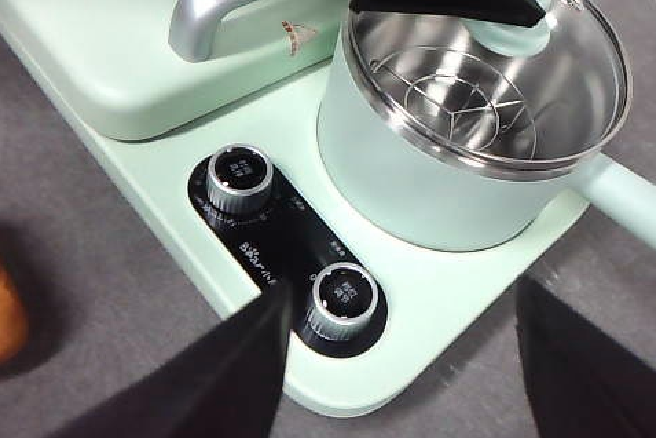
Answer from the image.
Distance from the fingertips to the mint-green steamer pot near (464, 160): 16.6 centimeters.
